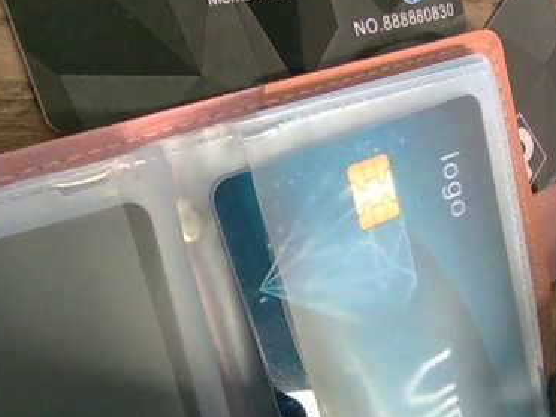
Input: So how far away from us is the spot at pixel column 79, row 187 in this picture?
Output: 7.3 centimetres
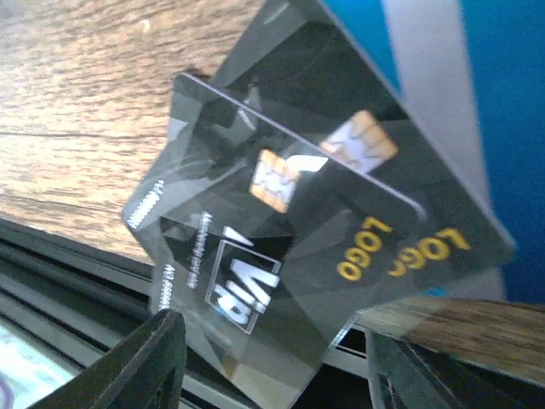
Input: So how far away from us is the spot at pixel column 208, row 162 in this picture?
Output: 7.8 centimetres
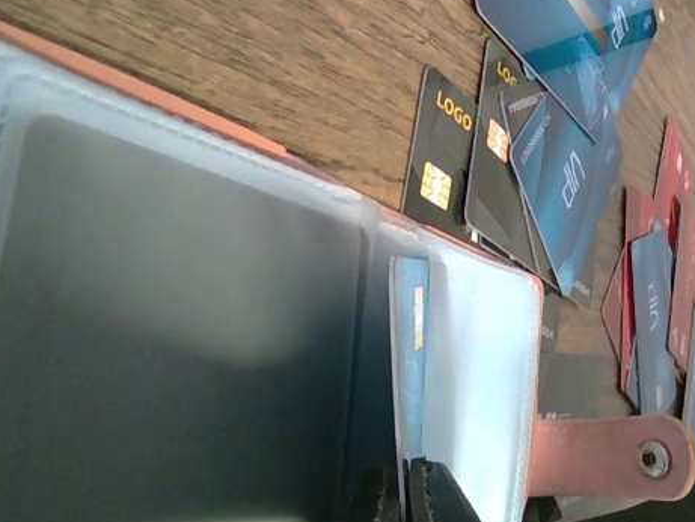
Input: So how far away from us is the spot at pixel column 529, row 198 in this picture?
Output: 16.6 centimetres
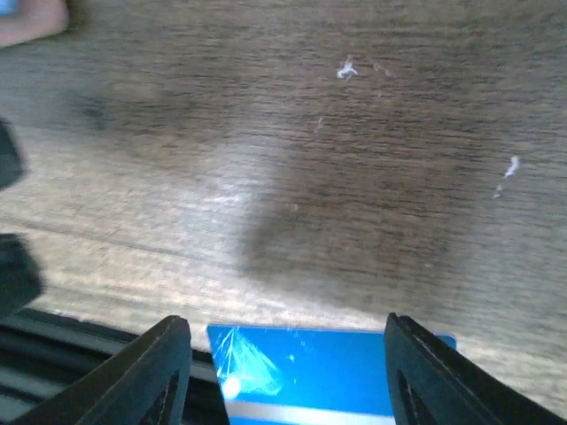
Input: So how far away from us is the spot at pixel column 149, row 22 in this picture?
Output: 9.5 centimetres
